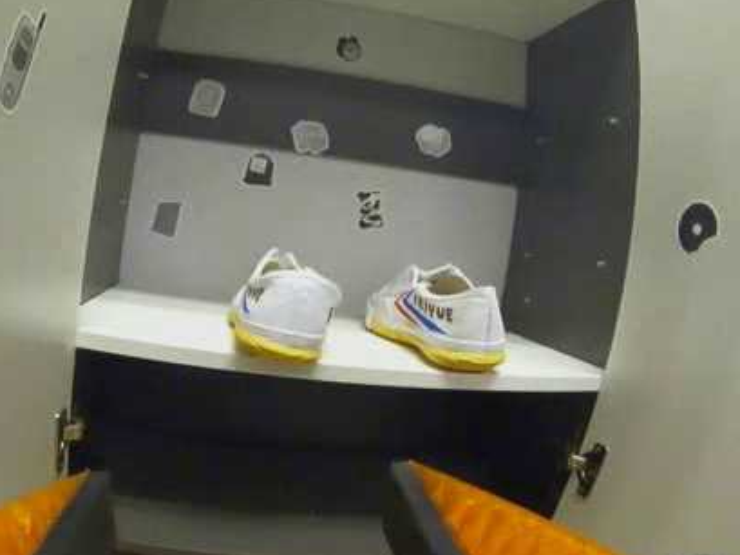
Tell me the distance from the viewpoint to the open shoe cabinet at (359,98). 69.3 cm
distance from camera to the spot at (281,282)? 40.8 cm
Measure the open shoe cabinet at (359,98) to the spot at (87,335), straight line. 47.2 cm
